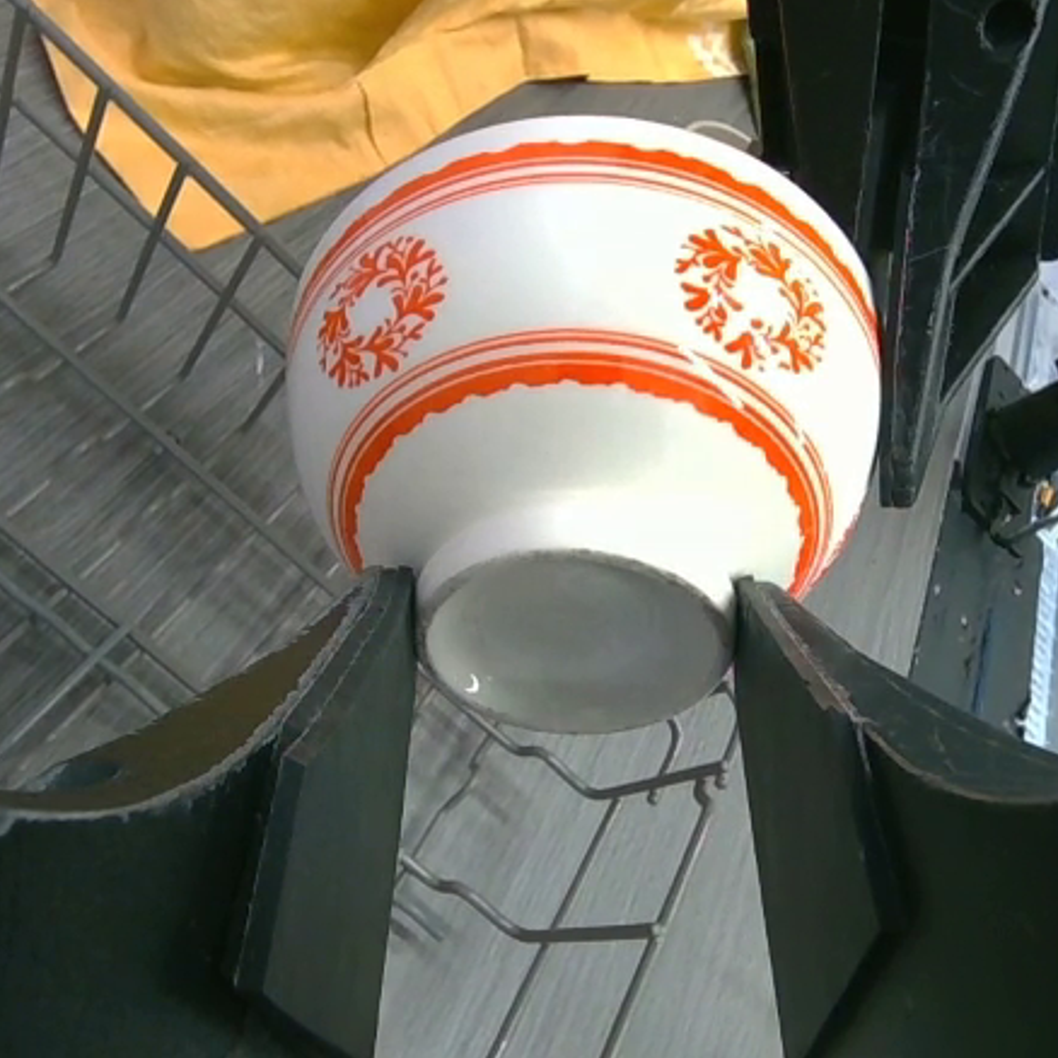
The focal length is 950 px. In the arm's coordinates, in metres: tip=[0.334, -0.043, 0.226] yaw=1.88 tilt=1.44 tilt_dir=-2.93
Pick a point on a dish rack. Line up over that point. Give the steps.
Dish rack: pixel (68, 535)
Where the gripper would land: (577, 602)
Gap right in the image ~ -0.061 m
Gap up in the image ~ 0.085 m
Image right, in the arm's axes = (cos(yaw), sin(yaw)) = (cos(1.88), sin(1.88)) = (-0.304, 0.953)
Image up, in the arm's axes = (-sin(yaw), cos(yaw)) = (-0.953, -0.304)
Move = gap right * image right + gap up * image up = -0.061 * (-0.304, 0.953) + 0.085 * (-0.953, -0.304) = (-0.062, -0.084) m
New position = tip + move = (0.334, -0.043) + (-0.062, -0.084) = (0.272, -0.127) m
Length of the move = sqrt((-0.062)**2 + (-0.084)**2) = 0.104 m
Lined up before moving (within 0.02 m)? 0.104 >= 0.02, so no
